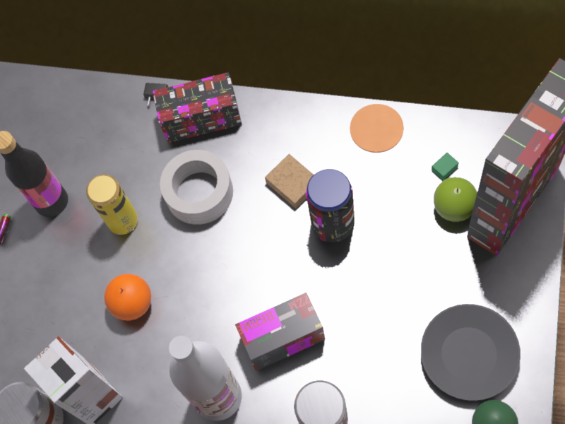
Q: From where this photo was taken, how far away is the jar near x=330, y=205 in m?
A: 1.43 m.
Q: Tell me the distance from the viewpoint to the plate near x=470, y=352. Use m.
A: 1.46 m.
Q: The point at x=62, y=374 and the box near x=197, y=107: which of them is farther from the lens?
A: The box near x=197, y=107.
Q: Could you estimate how far the point at x=433, y=287 is from the camera in m?
A: 1.51 m.
Q: How far does the camera sit from the point at x=246, y=133 in m?
A: 1.65 m.
Q: What's the depth to the point at x=54, y=354 in m?
A: 1.33 m.
Q: Find the distance between the point at x=479, y=402 and the camera. Use m.
A: 1.43 m.
Q: From this vantage point, how far off is the point at x=180, y=100 in m?
A: 1.60 m.
